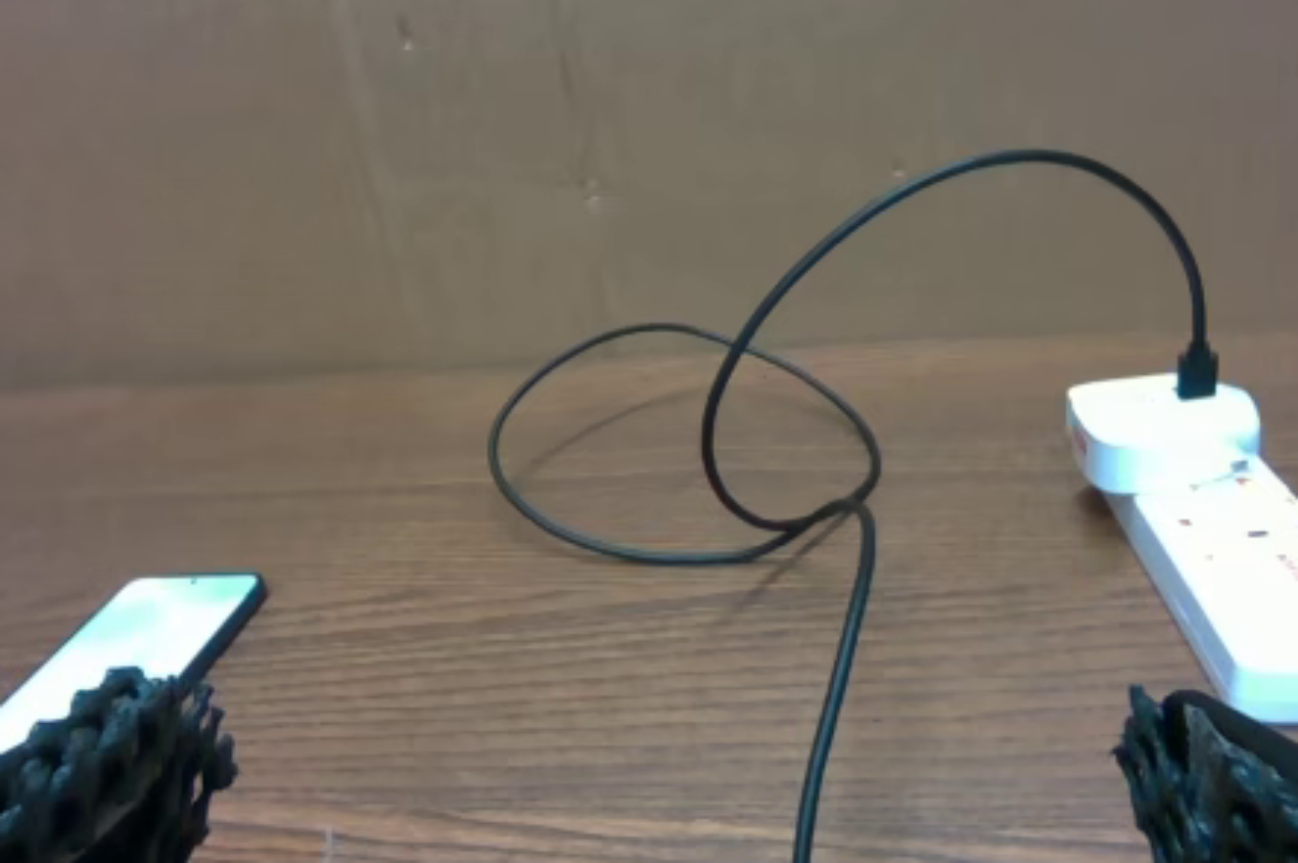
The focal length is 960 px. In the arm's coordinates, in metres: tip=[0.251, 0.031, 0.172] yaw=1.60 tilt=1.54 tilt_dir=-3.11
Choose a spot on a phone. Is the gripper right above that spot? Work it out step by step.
Phone: at (162, 629)
Going straight down, the gripper lands: below the picture
Offset right in the picture ≈ -0.259 m
Offset up in the picture ≈ 0.257 m
Picture right, in the arm's axes = (cos(yaw), sin(yaw)) = (cos(1.60), sin(1.60)) = (-0.029, 1.000)
Picture up, in the arm's axes = (-sin(yaw), cos(yaw)) = (-1.000, -0.029)
Move = offset right × picture right + offset up × picture up = -0.259 × (-0.029, 1.000) + 0.257 × (-1.000, -0.029) = (-0.249, -0.266) m
Target = tip + move = (0.251, 0.031) + (-0.249, -0.266) = (0.002, -0.235) m
Length of the move = √((-0.249)² + (-0.266)²) = 0.364 m
Lined up (within 0.02 m)? 0.364 ≥ 0.02, so no
